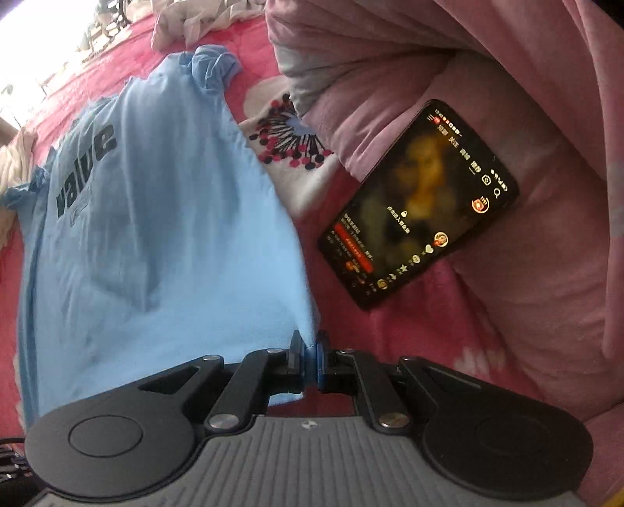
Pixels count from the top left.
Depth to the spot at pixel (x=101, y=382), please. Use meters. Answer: 0.246 metres
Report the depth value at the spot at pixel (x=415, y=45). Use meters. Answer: 0.144 metres
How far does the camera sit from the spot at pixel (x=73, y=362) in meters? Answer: 0.256 metres
